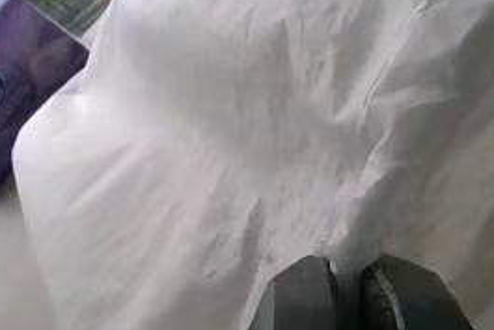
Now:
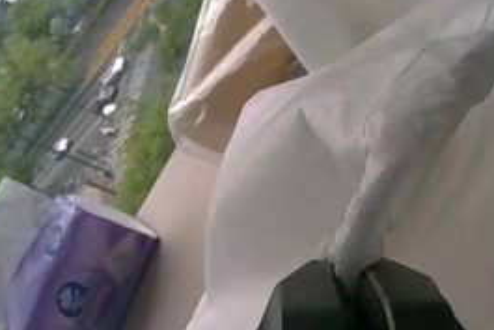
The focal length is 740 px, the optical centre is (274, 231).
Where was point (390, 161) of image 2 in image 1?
moved
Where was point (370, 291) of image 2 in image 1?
on the gripper
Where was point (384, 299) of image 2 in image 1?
on the gripper
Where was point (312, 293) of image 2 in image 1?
on the gripper
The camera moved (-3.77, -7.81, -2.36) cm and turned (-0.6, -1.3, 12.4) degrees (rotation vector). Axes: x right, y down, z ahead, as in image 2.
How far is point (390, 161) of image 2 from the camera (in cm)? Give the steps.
Same point in image 1: it moved, so can't triangulate
Depth by eye ≈ 9.0 cm
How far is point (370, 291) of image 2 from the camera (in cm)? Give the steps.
Same point in image 1: it moves with the camera, so can't triangulate
Depth by eye ≈ 8.3 cm
